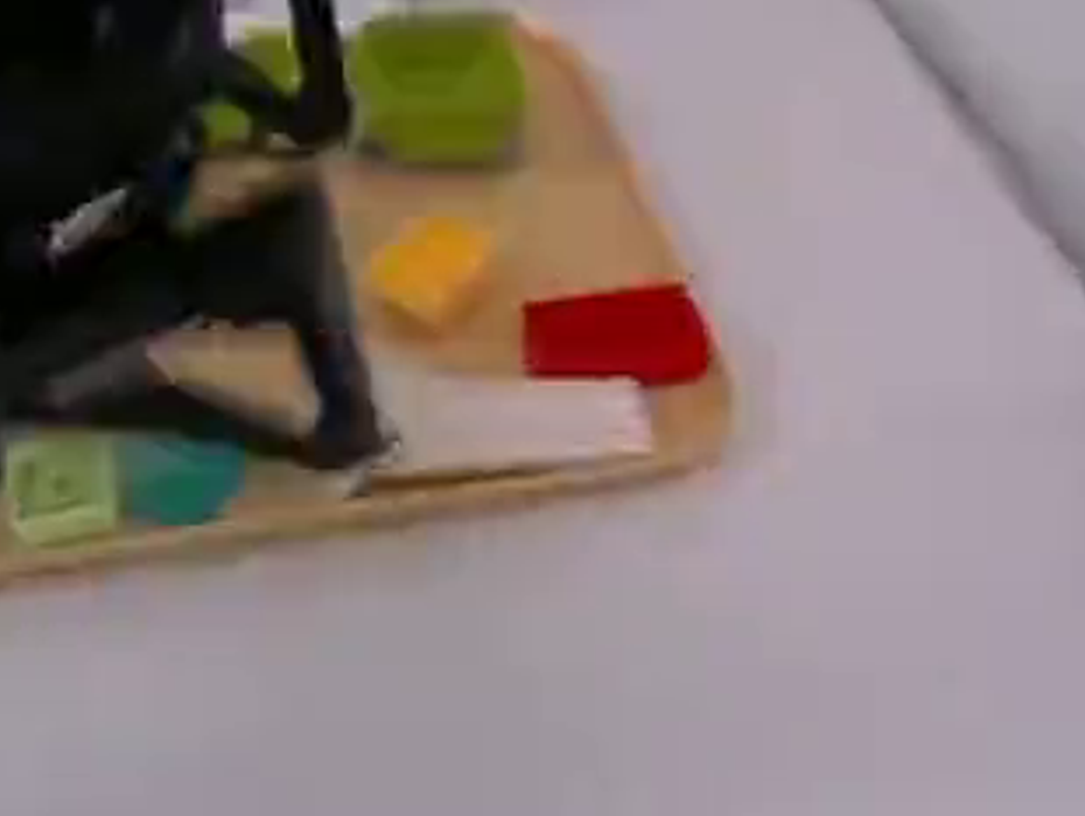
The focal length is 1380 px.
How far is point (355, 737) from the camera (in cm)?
40.8
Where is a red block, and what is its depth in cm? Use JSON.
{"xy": [617, 337], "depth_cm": 49.9}
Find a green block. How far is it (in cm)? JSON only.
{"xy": [439, 89], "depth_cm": 60.4}
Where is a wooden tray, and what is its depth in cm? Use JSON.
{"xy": [141, 548], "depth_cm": 44.1}
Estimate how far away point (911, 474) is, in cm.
48.8
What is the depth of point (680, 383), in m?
0.508
